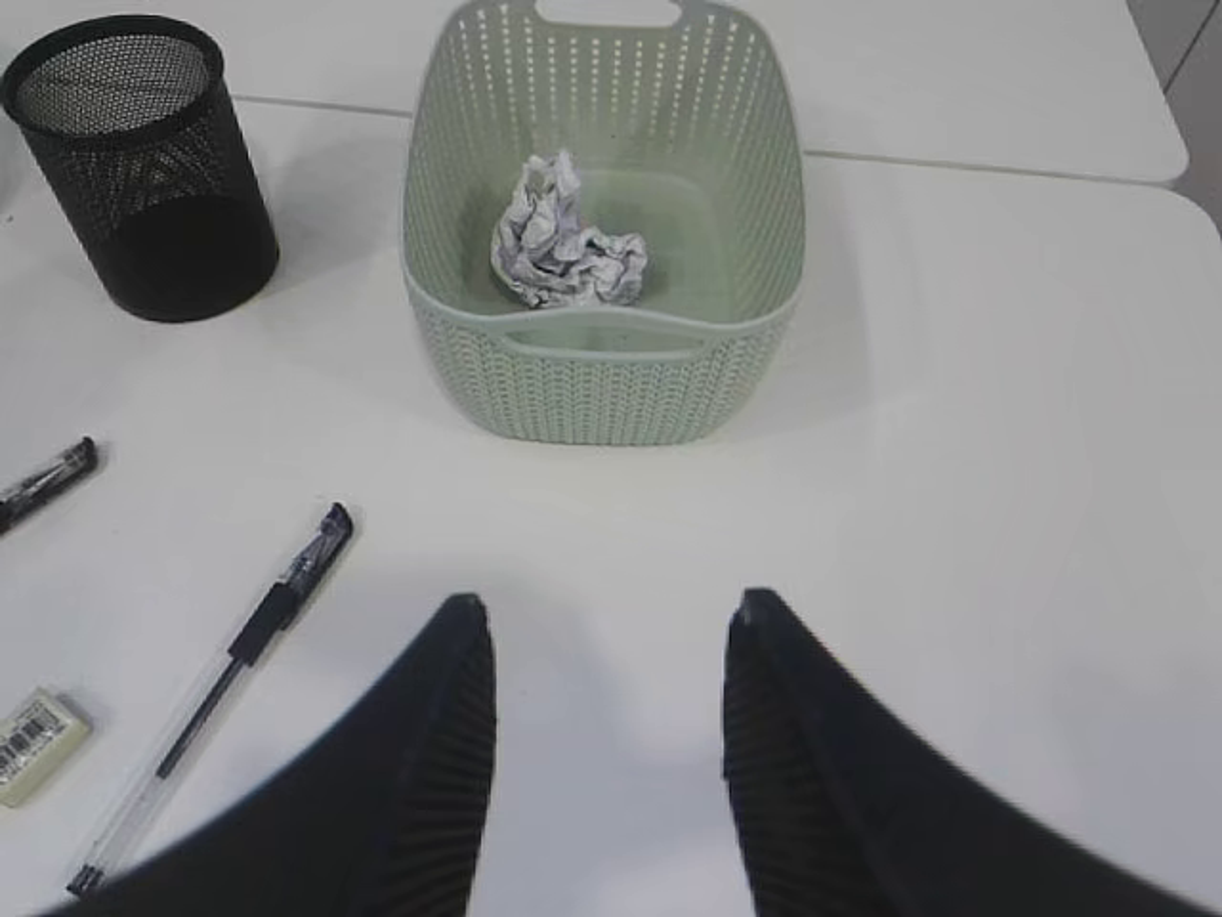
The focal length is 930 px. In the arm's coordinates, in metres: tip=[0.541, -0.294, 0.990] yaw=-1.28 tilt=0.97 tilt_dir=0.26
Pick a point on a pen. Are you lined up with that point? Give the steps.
Pen: pixel (212, 698)
Spot straight below the gripper: (572, 841)
Gap right in the picture ≈ -0.124 m
Gap up in the picture ≈ 0.049 m
Picture right, in the arm's axes = (cos(yaw), sin(yaw)) = (cos(-1.28), sin(-1.28)) = (0.287, -0.958)
Picture up, in the arm's axes = (-sin(yaw), cos(yaw)) = (0.958, 0.287)
Move = gap right × picture right + gap up × picture up = -0.124 × (0.287, -0.958) + 0.049 × (0.958, 0.287) = (0.011, 0.133) m
Goal = tip + move = (0.541, -0.294) + (0.011, 0.133) = (0.552, -0.161) m
Length of the move = √(0.011² + 0.133²) = 0.133 m
Lined up (within 0.02 m)? 0.133 ≥ 0.02, so no
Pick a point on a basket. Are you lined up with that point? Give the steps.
Basket: pixel (606, 365)
Spot straight below the gripper: (572, 841)
Gap right in the picture ≈ 0.011 m
Gap up in the picture ≈ 0.148 m
Picture right, in the arm's axes = (cos(yaw), sin(yaw)) = (cos(-1.28), sin(-1.28)) = (0.287, -0.958)
Picture up, in the arm's axes = (-sin(yaw), cos(yaw)) = (0.958, 0.287)
Move = gap right × picture right + gap up × picture up = 0.011 × (0.287, -0.958) + 0.148 × (0.958, 0.287) = (0.145, 0.032) m
Goal = tip + move = (0.541, -0.294) + (0.145, 0.032) = (0.686, -0.262) m
Length of the move = √(0.145² + 0.032²) = 0.148 m
Lined up (within 0.02 m)? 0.148 ≥ 0.02, so no
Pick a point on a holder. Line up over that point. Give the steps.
Holder: pixel (144, 161)
Spot straight below the gripper: (572, 841)
Gap right in the picture ≈ -0.167 m
Gap up in the picture ≈ 0.238 m
Picture right, in the arm's axes = (cos(yaw), sin(yaw)) = (cos(-1.28), sin(-1.28)) = (0.287, -0.958)
Picture up, in the arm's axes = (-sin(yaw), cos(yaw)) = (0.958, 0.287)
Move = gap right × picture right + gap up × picture up = -0.167 × (0.287, -0.958) + 0.238 × (0.958, 0.287) = (0.180, 0.228) m
Goal = tip + move = (0.541, -0.294) + (0.180, 0.228) = (0.721, -0.066) m
Length of the move = √(0.180² + 0.228²) = 0.290 m
Lined up before the move (within 0.02 m)? 0.290 ≥ 0.02, so no
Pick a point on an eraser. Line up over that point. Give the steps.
Eraser: pixel (35, 742)
Spot straight below the gripper: (572, 841)
Gap right in the picture ≈ -0.176 m
Gap up in the picture ≈ 0.033 m
Picture right, in the arm's axes = (cos(yaw), sin(yaw)) = (cos(-1.28), sin(-1.28)) = (0.287, -0.958)
Picture up, in the arm's axes = (-sin(yaw), cos(yaw)) = (0.958, 0.287)
Move = gap right × picture right + gap up × picture up = -0.176 × (0.287, -0.958) + 0.033 × (0.958, 0.287) = (-0.019, 0.178) m
Goal = tip + move = (0.541, -0.294) + (-0.019, 0.178) = (0.522, -0.116) m
Length of the move = √((-0.019)² + 0.178²) = 0.179 m
Lined up before the move (within 0.02 m)? 0.179 ≥ 0.02, so no
